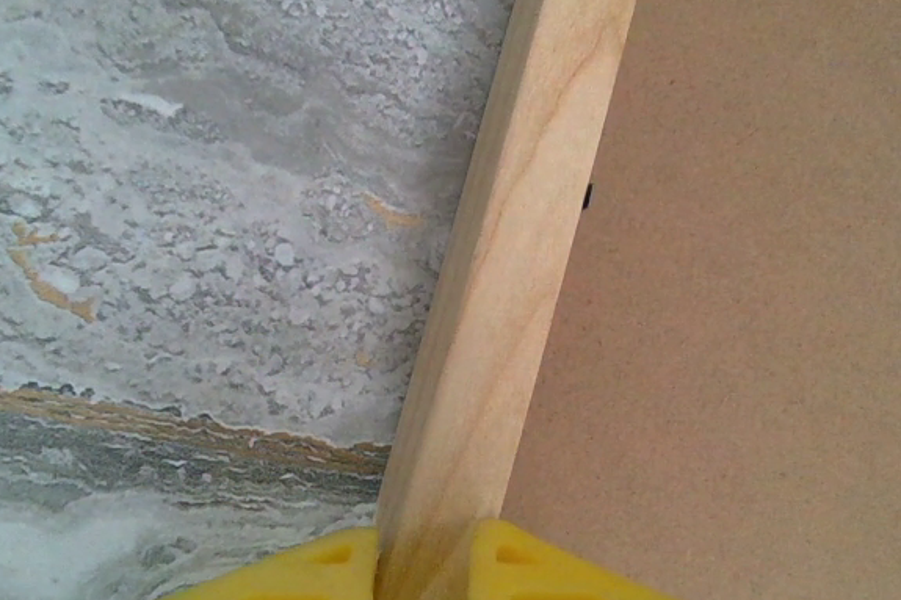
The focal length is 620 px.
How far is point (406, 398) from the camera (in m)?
0.100
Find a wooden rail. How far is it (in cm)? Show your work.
Pixel: (521, 298)
Edge pixels: (431, 308), (548, 338)
Apparent size = √((548 − 431)² + (338 − 308)²) = 121 px
Actual size ≈ 1.9 cm
Depth = focal length × actual size / apparent size = 620 × 1.9 / 121 = 9.7 cm
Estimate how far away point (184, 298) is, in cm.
9.3
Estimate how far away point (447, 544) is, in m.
0.092
